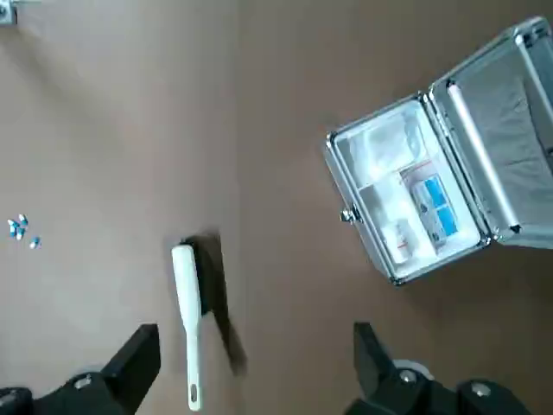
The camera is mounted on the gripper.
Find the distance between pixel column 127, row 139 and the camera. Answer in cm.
~62.6 cm
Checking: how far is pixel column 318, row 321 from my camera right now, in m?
~0.622 m
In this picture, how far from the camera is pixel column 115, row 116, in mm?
~625 mm
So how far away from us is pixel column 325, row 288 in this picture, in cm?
~61.8 cm
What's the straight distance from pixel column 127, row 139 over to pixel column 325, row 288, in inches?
~18.2 in
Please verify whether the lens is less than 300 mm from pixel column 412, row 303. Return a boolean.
False
